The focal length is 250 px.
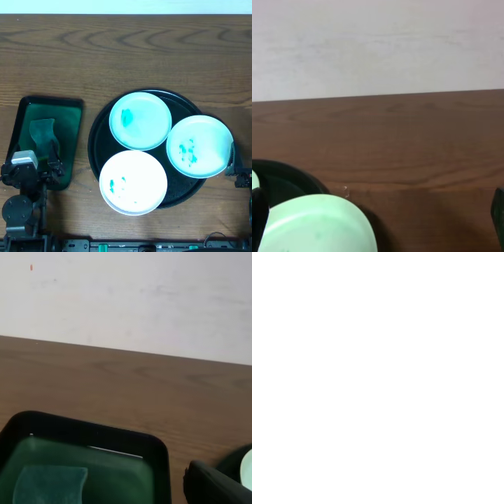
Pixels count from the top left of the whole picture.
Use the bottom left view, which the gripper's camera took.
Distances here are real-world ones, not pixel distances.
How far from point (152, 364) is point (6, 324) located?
0.357m

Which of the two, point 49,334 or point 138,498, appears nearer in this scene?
point 138,498

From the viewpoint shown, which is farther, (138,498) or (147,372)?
(147,372)

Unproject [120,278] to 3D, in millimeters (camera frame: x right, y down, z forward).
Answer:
(-12, -204, 526)

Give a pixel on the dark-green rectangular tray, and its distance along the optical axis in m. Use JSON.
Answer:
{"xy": [158, 469], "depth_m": 0.299}

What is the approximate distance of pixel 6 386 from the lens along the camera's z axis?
0.409 metres

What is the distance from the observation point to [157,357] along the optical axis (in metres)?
0.603

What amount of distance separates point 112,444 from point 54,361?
26.5cm

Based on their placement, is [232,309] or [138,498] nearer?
[138,498]

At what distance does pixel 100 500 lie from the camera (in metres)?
0.261

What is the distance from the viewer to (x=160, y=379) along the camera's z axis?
515 mm

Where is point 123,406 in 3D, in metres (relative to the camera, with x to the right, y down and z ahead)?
(-0.006, 0.046, 0.416)

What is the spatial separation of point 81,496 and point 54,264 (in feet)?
1.509

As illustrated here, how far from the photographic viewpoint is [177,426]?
394 millimetres

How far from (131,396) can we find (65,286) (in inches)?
11.06

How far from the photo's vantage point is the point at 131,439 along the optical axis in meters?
0.312

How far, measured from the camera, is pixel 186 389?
19.55 inches

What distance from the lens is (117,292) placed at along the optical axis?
0.540 metres
